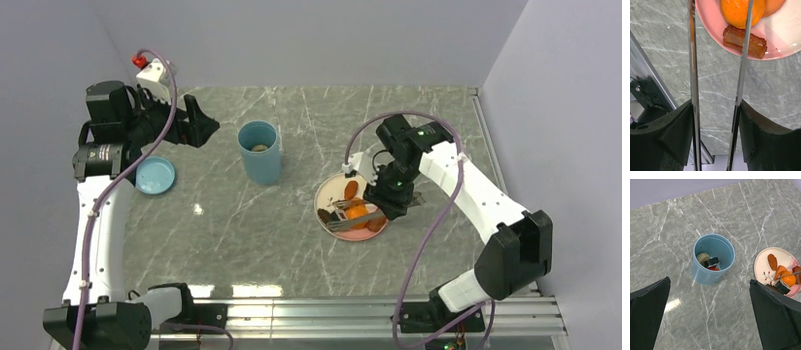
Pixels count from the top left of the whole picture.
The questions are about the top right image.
Question: Tell me the sideways offset of the orange round located at (742, 7) relative to the end effector.
A: 3.1 cm to the left
B: 3.1 cm to the right
Answer: B

Question: Can you tell me the distance from the gripper's fingers to the brown sausage located at (734, 37)?
A: 6.1 cm
B: 3.1 cm
C: 1.6 cm
D: 11.9 cm
Answer: D

Question: The orange round located at (742, 7): still ahead of the fingertips after they advance 7.4 cm in the direction they face?
A: Yes
B: No
Answer: A

